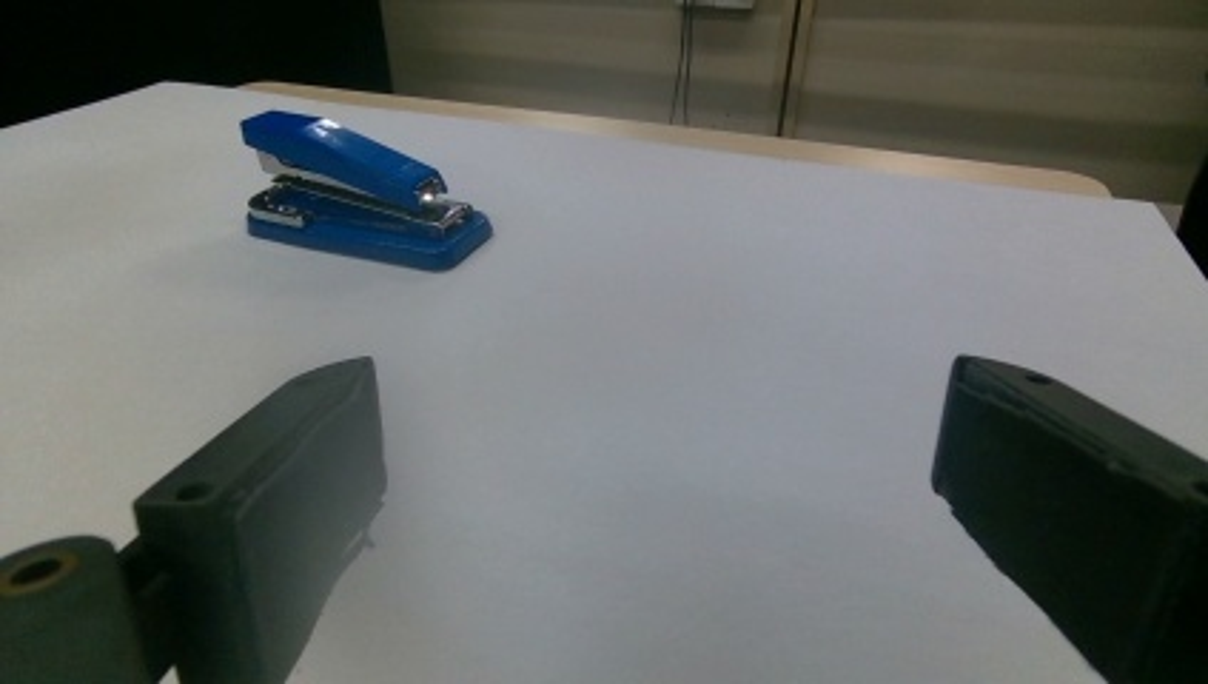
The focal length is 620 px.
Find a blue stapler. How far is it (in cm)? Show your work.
Pixel: (354, 203)
Opposite edges: (274, 175), (484, 214)
Apparent size = √((484 - 274)² + (214 - 175)²) = 214 px
Real size ≈ 11.6 cm
Distance from the camera = focal length × real size / apparent size = 620 × 11.6 / 214 = 33.6 cm
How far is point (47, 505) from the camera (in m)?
0.189
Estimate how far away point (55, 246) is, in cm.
32.6
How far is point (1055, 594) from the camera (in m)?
0.074
